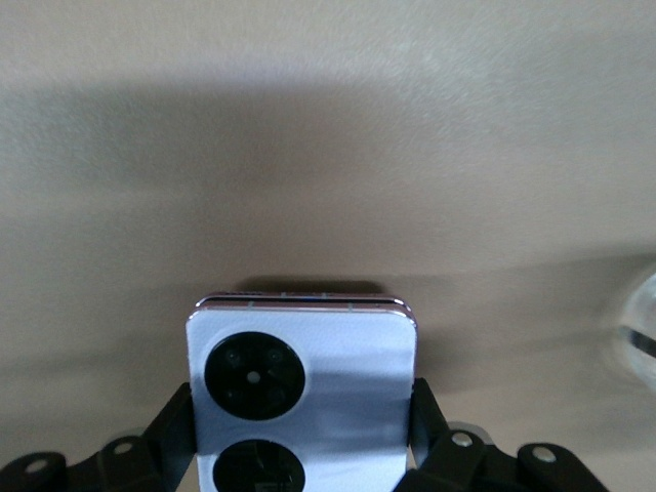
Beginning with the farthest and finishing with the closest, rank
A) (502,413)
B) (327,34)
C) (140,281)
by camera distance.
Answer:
(502,413)
(140,281)
(327,34)

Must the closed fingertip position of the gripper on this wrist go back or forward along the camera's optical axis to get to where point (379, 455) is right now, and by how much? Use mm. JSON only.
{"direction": "back", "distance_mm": 26}

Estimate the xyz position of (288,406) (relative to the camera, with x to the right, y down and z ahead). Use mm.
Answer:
(-14, 53, 132)

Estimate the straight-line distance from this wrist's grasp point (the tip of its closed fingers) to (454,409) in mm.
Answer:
64

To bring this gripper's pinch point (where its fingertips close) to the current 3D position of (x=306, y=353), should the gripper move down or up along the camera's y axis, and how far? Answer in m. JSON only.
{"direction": "up", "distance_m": 0.025}

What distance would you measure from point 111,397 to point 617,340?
8.13 inches

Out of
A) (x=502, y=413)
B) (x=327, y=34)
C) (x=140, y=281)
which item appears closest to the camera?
(x=327, y=34)

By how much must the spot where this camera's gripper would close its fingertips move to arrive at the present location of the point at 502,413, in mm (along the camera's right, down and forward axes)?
(85, 12, 6)

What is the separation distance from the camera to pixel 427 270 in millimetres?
146

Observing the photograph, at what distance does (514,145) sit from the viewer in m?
0.13

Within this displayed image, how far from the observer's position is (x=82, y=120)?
12.4 cm

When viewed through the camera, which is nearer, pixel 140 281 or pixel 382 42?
pixel 382 42

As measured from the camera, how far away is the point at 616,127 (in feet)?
0.43

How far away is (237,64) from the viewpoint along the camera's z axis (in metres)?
0.12

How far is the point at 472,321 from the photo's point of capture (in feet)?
0.51

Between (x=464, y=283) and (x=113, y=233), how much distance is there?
0.13 meters

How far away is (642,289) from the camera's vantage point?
15.2cm

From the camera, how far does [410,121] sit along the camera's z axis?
12.8cm

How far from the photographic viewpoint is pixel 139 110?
0.406 ft

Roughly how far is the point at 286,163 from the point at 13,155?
0.09 metres

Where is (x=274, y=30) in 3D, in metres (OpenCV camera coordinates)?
(-0.017, -0.065, 0.118)

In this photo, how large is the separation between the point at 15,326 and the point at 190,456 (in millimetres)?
81

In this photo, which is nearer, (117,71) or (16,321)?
(117,71)

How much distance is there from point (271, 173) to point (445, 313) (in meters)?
0.08

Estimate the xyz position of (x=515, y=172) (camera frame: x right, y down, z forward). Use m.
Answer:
(0.063, -0.026, 0.135)

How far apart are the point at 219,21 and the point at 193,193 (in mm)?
53
